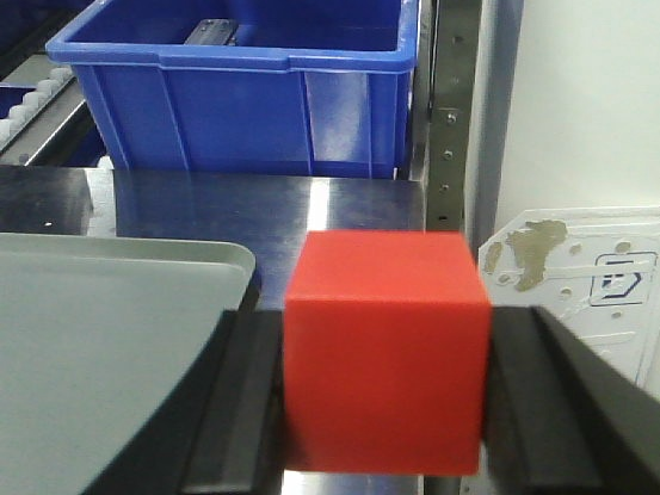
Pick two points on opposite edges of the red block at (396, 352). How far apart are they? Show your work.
Actual span ≈ 3.4 cm
Edge pixels: (283, 349), (487, 355)
Span in pixels = √((487 − 283)² + (355 − 349)²) = 204 px
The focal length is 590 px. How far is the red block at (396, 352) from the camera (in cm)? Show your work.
Distance = focal length × actual span / span in pixels = 590 × 3.4 / 204 = 9.8 cm
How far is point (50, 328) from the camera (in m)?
0.419
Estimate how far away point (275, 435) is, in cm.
9.0
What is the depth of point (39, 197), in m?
0.576
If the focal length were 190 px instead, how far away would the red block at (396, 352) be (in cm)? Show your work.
Distance = focal length × actual span / span in pixels = 190 × 3.4 / 204 = 3.2 cm
